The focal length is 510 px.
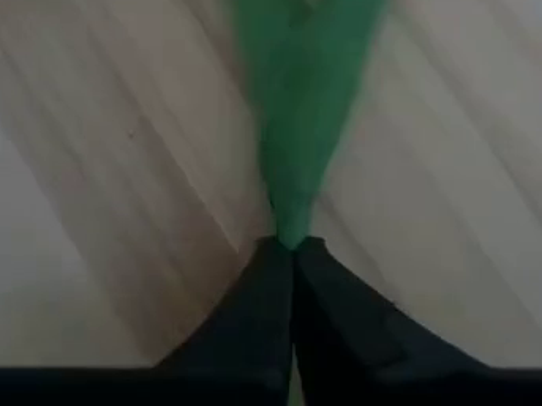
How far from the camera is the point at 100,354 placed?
104mm

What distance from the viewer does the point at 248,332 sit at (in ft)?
0.219

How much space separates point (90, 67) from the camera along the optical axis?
10.8cm

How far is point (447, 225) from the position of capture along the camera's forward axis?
11.3 cm

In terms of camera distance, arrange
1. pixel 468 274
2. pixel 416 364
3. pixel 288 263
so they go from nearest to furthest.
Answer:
pixel 416 364
pixel 288 263
pixel 468 274

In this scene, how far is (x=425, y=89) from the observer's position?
4.50 inches

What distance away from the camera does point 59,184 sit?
0.106m

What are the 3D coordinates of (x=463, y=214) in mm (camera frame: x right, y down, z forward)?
(41, 2, 113)

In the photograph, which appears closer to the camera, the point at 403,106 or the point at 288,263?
the point at 288,263

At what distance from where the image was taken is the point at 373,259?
111 mm

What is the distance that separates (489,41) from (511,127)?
20 millimetres

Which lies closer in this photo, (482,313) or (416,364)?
(416,364)

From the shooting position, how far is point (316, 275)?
87 mm

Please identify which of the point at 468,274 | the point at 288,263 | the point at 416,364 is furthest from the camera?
the point at 468,274

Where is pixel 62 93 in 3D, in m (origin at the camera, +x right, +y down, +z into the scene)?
(-0.045, -0.024, 0.107)

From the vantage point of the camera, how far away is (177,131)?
10.9 centimetres

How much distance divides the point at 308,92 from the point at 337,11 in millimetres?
20

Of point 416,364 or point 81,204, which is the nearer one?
point 416,364

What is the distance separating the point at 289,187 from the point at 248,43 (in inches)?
1.30

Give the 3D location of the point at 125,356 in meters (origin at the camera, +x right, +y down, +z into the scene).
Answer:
(-0.030, 0.031, 0.105)

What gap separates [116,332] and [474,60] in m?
0.098

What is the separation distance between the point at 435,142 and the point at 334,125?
0.023 m
